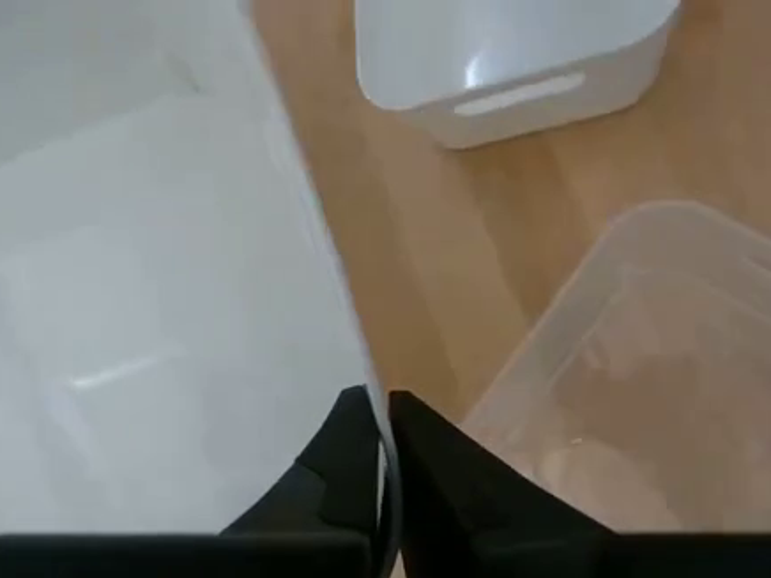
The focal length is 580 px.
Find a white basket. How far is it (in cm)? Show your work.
Position in the image: (557, 80)
Opposite edges: (359, 74), (655, 74)
Size in the image = 655 - 359 = 296 px
Physical size ~ 13.9 cm
Depth = focal length * physical size / size in the image = 580 * 13.9 / 296 = 27.2 cm
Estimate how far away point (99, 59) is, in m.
0.228
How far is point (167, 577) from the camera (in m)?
0.036
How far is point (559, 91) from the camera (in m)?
0.262
